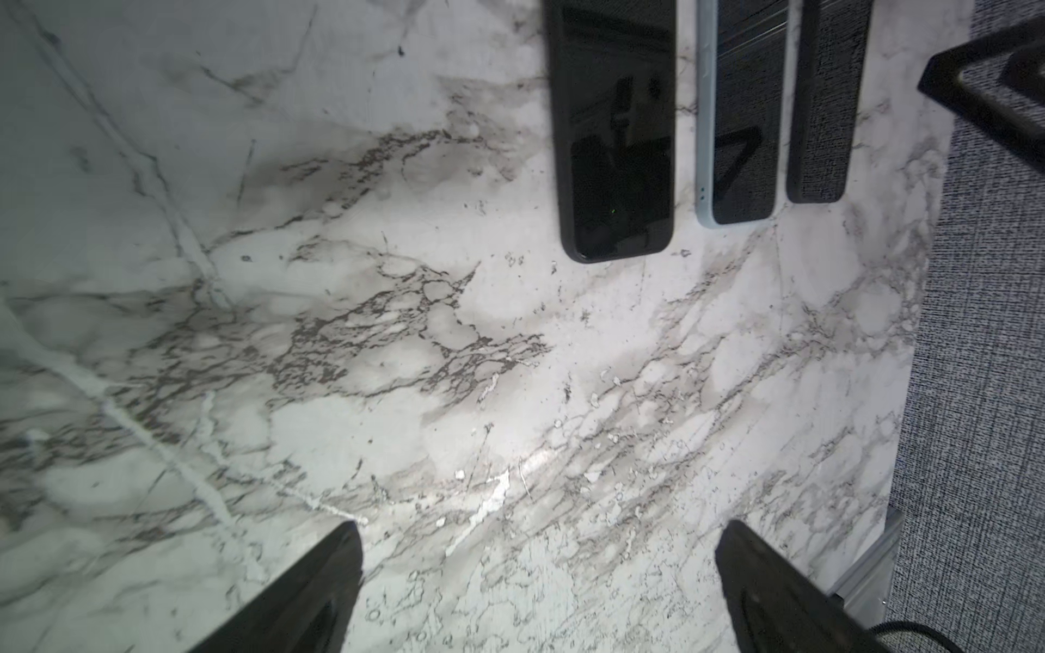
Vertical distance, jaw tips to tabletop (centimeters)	9
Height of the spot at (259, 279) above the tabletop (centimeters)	0
